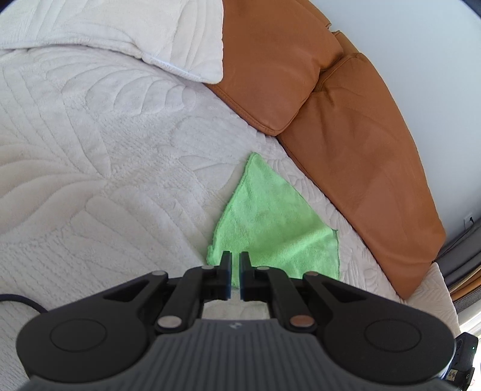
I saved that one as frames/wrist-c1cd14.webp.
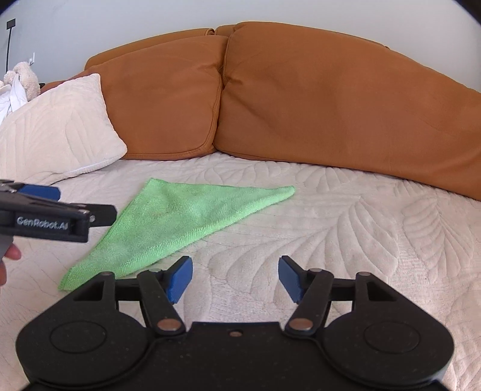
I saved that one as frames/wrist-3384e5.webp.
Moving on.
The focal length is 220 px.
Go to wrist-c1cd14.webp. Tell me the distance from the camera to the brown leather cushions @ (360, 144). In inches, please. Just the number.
20.3
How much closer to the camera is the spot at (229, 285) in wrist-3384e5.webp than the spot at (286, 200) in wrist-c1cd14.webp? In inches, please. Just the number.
5.8
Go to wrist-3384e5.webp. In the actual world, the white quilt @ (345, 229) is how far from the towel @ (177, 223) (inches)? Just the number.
8.2
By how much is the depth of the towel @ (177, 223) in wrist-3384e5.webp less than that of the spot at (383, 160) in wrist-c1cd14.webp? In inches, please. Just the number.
10.4
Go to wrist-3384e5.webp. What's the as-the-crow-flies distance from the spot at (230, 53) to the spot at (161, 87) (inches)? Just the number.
7.9
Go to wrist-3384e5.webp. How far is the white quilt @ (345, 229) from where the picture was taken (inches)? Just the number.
10.0
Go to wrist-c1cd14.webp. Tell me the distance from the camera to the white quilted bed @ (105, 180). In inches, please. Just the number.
6.3
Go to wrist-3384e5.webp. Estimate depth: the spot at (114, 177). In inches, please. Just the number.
16.0
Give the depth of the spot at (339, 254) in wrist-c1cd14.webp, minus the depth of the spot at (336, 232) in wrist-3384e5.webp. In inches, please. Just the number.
5.9
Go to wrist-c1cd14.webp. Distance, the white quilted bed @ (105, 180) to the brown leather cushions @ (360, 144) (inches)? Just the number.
22.7
